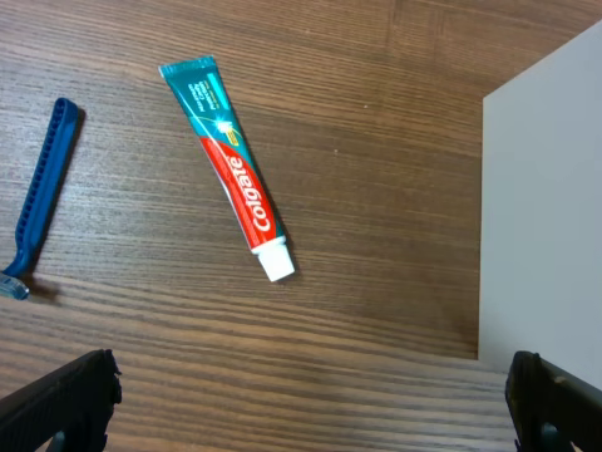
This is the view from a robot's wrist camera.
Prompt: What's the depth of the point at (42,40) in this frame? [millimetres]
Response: The depth is 248 mm.

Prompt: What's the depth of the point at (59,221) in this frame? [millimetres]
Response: The depth is 241 mm.

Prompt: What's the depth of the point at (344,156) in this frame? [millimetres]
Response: The depth is 268 mm.

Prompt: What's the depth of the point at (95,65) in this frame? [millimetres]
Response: The depth is 251 mm.

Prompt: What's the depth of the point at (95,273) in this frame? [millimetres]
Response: The depth is 242 mm.

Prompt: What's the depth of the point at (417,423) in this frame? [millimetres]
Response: The depth is 262 mm.

